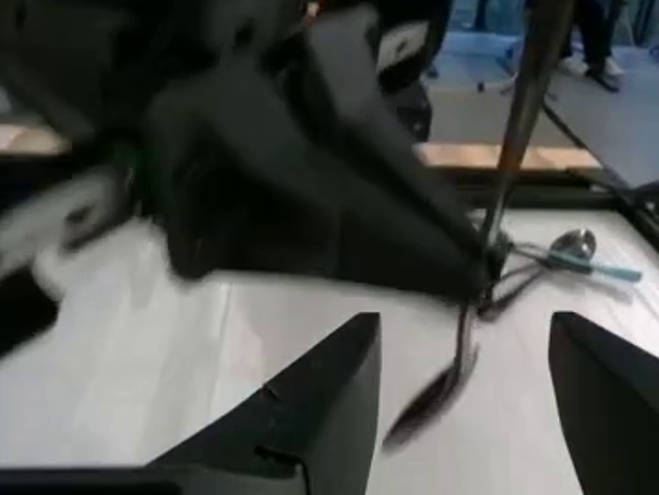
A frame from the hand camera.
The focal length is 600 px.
point [451, 95] observed depth:
3924 millimetres
farther one between point [235, 82] and point [543, 359]:
point [543, 359]
point [357, 418] z distance from camera:
83 millimetres
greater camera distance (point [141, 237], point [571, 106]):
point [571, 106]
point [571, 106] / point [451, 95] distance:
816 millimetres
